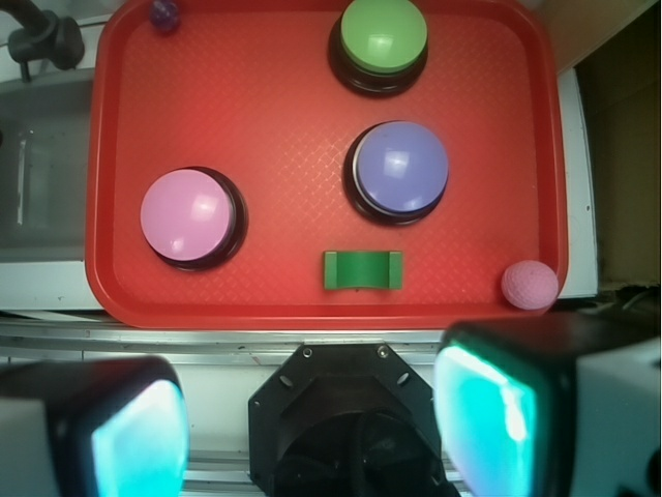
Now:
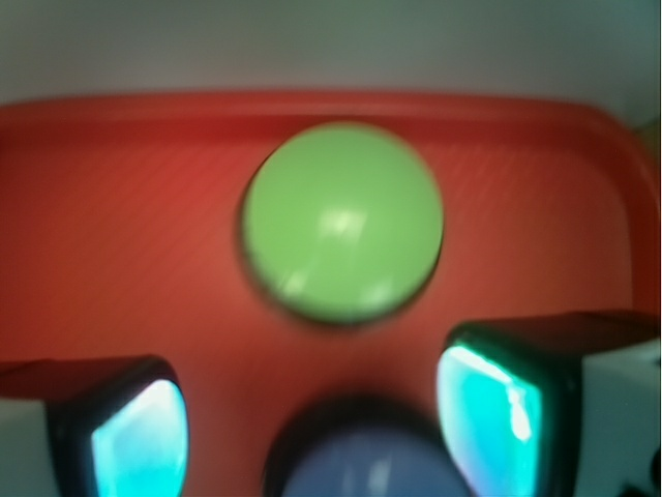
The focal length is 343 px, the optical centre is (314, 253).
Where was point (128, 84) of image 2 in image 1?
out of view
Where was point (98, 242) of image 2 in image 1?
[271, 60]
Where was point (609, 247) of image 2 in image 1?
[516, 75]
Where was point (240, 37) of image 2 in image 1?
out of view
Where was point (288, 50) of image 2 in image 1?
out of view
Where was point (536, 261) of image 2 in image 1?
[478, 77]
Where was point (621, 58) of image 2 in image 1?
out of view
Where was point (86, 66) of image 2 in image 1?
out of view
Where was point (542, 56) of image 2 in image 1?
out of view
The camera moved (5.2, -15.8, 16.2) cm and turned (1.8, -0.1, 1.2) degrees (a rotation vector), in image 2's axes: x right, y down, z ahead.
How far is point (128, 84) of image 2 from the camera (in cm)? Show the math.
Same point in image 1: out of view, so can't triangulate
Depth: about 13.7 cm
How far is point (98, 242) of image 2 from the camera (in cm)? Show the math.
Same point in image 1: (271, 60)
Lens distortion: small
Corrected for the turn = (271, 60) rotated by (-1.8, 0.1, -1.2) degrees = (268, 75)
Disparity in x = 268 - 98 = 170 px
Pixels from centre = 268 - 314 = -46 px
Depth = (focal length * move right - pixels from centre * move ahead) / disparity = (343 * 5.2 - (-46) * 16.2) / 170 = (1783.6 - (-745.2)) / 170 = 2528.8 / 170 = 14.9 cm
